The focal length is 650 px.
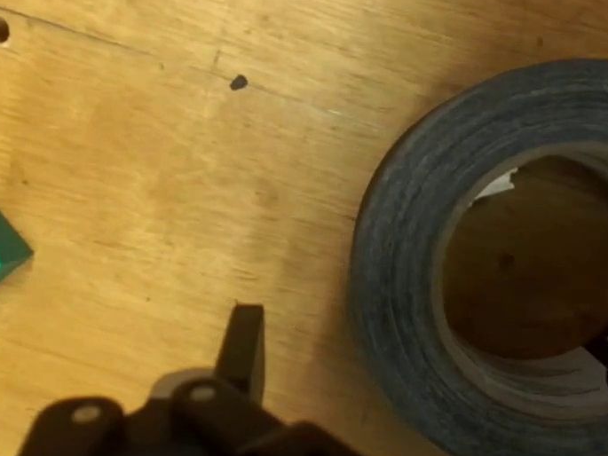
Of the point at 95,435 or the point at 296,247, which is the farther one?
the point at 296,247

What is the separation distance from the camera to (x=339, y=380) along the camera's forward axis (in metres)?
0.24

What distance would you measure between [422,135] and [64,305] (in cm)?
15.1

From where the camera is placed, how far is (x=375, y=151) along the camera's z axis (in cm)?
23.3

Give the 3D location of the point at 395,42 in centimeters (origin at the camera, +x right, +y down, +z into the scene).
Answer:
(3.2, -6.5, 22.8)

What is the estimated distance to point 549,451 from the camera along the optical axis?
0.627ft

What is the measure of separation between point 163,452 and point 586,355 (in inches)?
6.74

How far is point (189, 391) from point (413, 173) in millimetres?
102

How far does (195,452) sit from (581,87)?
14.2cm

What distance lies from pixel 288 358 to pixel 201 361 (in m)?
0.03

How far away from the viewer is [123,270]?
24.6 cm

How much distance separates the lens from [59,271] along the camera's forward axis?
0.814 ft

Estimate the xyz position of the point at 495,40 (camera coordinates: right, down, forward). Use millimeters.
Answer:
(66, -65, 225)

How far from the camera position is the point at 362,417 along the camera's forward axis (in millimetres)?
246

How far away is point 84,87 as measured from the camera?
0.782 feet

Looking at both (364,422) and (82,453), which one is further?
(364,422)

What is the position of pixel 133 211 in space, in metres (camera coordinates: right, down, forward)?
(-0.063, -0.006, 0.243)

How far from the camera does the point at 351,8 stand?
227mm

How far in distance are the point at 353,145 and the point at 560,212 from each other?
0.253ft

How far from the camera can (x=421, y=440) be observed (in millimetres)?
246

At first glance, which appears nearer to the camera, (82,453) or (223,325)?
(82,453)
